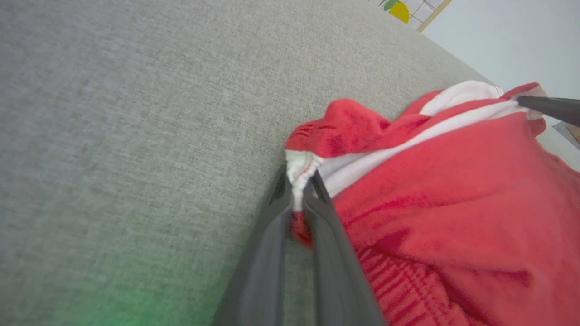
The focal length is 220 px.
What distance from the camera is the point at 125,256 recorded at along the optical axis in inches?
2.50

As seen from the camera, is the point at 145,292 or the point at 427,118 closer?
the point at 145,292

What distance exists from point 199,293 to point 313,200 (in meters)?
0.048

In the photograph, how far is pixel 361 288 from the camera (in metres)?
0.054

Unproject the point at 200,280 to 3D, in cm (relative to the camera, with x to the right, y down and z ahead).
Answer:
(-2.8, 4.0, 6.8)

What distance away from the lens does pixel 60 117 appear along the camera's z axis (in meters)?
0.070

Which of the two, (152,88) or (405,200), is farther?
(405,200)

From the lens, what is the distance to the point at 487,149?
150 mm

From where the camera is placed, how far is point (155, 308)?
61 millimetres

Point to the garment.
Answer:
[453, 195]

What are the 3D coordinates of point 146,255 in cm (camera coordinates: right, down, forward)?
(-4.3, 3.1, 6.5)

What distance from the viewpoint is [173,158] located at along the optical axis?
0.259 ft

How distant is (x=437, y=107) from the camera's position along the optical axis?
0.525 feet

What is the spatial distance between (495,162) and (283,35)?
0.166m

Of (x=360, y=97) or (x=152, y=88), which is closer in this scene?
(x=152, y=88)

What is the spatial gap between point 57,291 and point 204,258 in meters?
0.039

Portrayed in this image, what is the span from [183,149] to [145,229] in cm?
2.9

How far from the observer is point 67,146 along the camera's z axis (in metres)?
0.068
